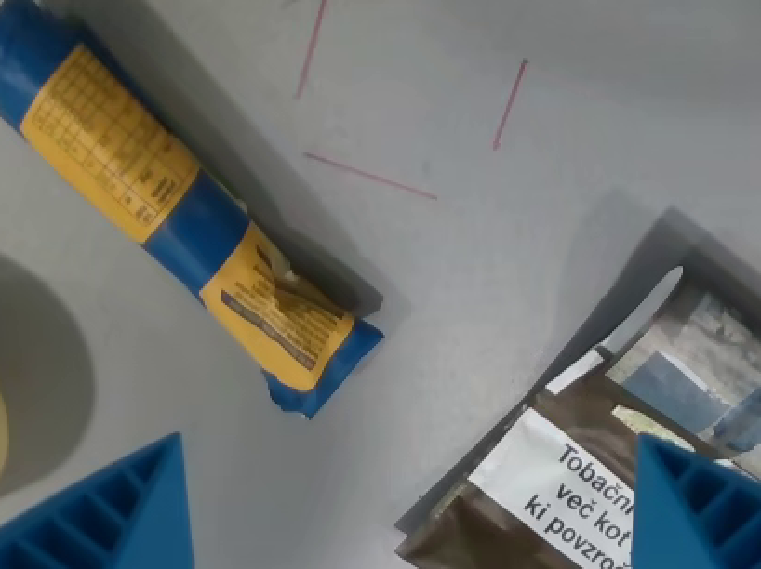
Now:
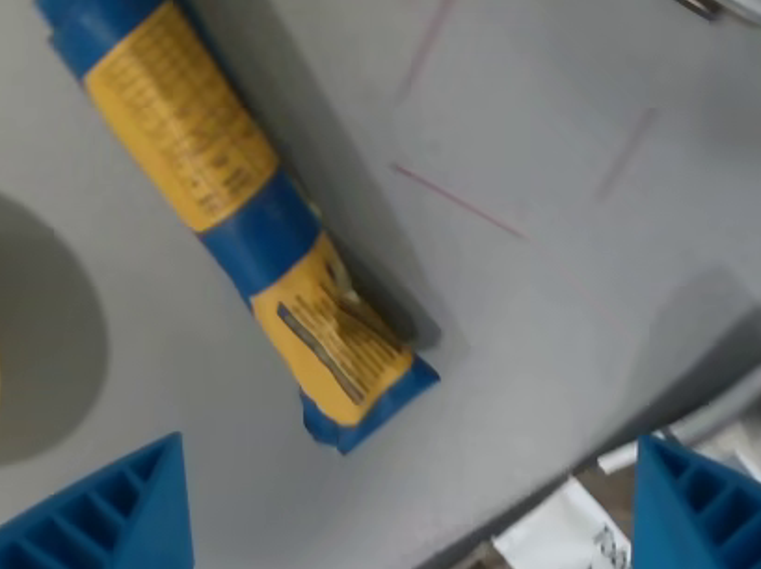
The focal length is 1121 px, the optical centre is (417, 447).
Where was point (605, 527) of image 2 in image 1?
[568, 447]
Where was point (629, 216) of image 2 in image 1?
[524, 158]
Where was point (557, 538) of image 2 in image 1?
[525, 463]
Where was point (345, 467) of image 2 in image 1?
[314, 431]
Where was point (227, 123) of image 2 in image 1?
[147, 141]
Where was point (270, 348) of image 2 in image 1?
[234, 338]
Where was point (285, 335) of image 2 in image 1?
[234, 320]
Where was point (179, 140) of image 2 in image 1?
[107, 164]
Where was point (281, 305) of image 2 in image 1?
[225, 293]
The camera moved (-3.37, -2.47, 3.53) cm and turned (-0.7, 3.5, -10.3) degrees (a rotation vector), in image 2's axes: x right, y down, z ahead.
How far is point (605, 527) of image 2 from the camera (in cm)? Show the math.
In image 1: (568, 447)
Lens distortion: small
With the camera's turn undone = (568, 447) rotated by (0.7, -3.5, 10.3) degrees = (498, 454)
Parallax in x = 498 - 605 = -107 px
Pixels from centre = 498 - 417 = 81 px
Depth = (focal length × move right - pixels from centre × move ahead) / parallax = (1121 × (-3.37) - 81 × 3.53) / (-107) = (-3777.77 - 285.93) / (-107) = -4063.7 / (-107) = 38.0 cm
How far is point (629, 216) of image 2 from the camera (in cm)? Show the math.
In image 1: (524, 158)
Lens distortion: small
With the camera's turn undone = (524, 158) rotated by (0.7, -3.5, 10.3) degrees = (507, 163)
Parallax in x = 507 - 629 = -122 px
Pixels from centre = 507 - 417 = 90 px
Depth = (focal length × move right - pixels from centre × move ahead) / parallax = (1121 × (-3.37) - 90 × 3.53) / (-122) = (-3777.77 - 317.7) / (-122) = -4095.47 / (-122) = 33.6 cm
